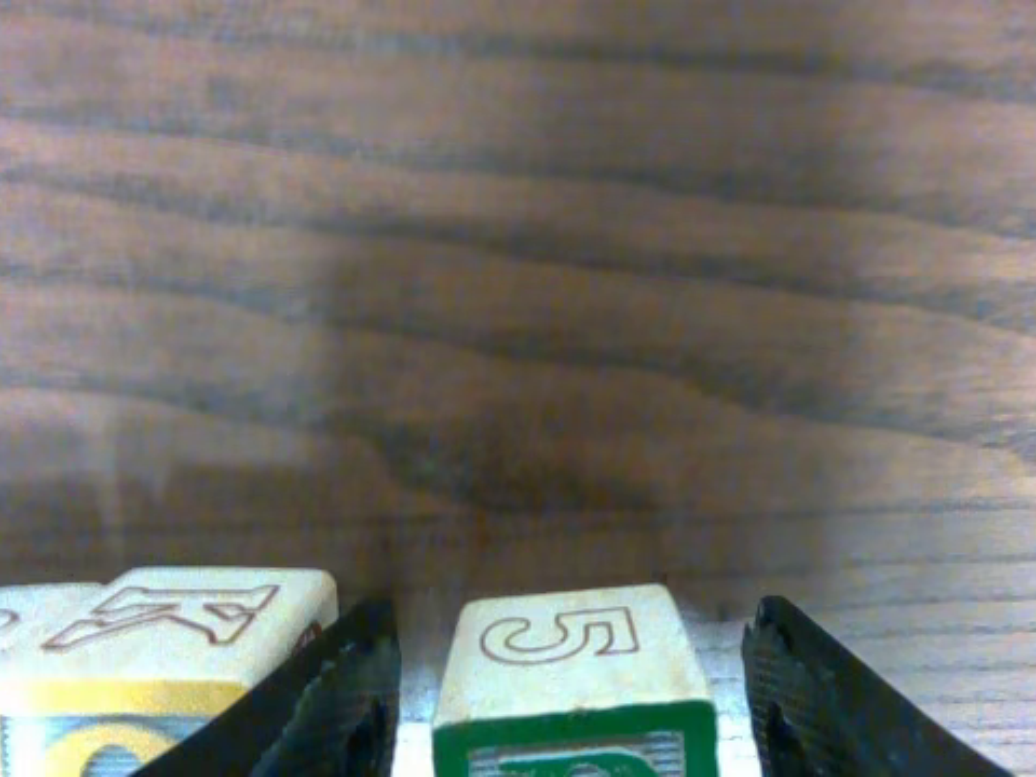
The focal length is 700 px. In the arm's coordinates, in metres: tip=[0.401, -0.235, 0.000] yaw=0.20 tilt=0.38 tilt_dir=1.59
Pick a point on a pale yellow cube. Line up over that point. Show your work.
Pale yellow cube: pixel (167, 646)
Going straight down, the gripper lands at: (561, 637)
Offset right in the picture ≈ -0.045 m
Offset up in the picture ≈ 0.006 m
Picture right, in the arm's axes = (cos(yaw), sin(yaw)) = (cos(0.20), sin(0.20)) = (0.980, 0.199)
Picture up, in the arm's axes = (-sin(yaw), cos(yaw)) = (-0.199, 0.980)
Move = offset right × picture right + offset up × picture up = -0.045 × (0.980, 0.199) + 0.006 × (-0.199, 0.980) = (-0.045, -0.003) m
New position = tip + move = (0.401, -0.235) + (-0.045, -0.003) = (0.356, -0.238) m
Length of the move = √((-0.045)² + (-0.003)²) = 0.045 m
Lined up already (within 0.02 m)? 0.045 ≥ 0.02, so no
